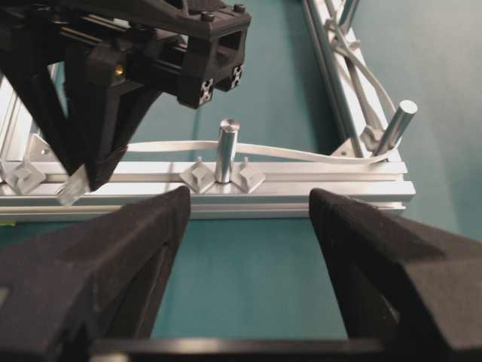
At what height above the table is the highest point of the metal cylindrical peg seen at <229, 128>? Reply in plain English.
Measured up from the table, the highest point of the metal cylindrical peg seen at <229, 128> is at 8.4 cm.
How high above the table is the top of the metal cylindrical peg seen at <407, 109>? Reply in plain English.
Measured up from the table, the highest point of the metal cylindrical peg seen at <407, 109> is at 8.4 cm.
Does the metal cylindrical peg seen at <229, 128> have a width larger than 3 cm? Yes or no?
No.
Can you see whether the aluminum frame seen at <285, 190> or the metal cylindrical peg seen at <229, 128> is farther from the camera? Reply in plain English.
In this photo, of the aluminum frame seen at <285, 190> and the metal cylindrical peg seen at <229, 128>, the more distant one is the aluminum frame.
